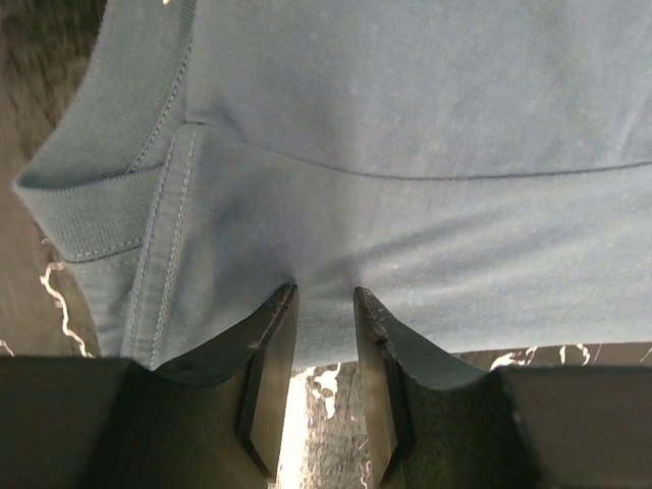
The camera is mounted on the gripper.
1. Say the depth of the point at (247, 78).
~0.120 m
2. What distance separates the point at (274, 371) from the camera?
~0.094 m
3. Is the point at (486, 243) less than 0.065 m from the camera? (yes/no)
No
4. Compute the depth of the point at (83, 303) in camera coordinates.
~0.138 m
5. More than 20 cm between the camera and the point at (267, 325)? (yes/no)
No
